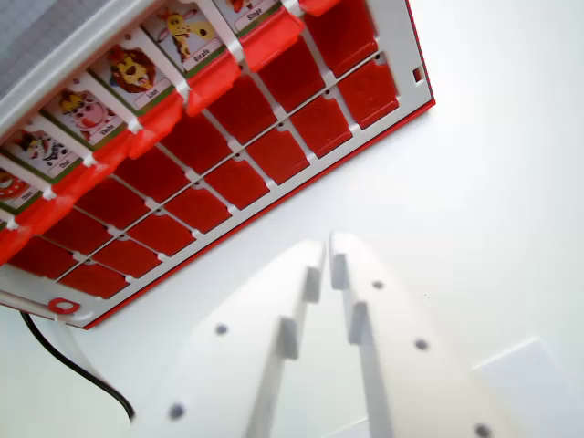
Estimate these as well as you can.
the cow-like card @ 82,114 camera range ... 14.8 centimetres
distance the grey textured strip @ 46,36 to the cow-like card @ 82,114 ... 3.4 centimetres
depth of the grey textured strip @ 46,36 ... 12.3 centimetres
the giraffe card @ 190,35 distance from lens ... 13.8 centimetres
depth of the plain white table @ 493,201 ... 19.2 centimetres
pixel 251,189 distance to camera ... 20.1 centimetres
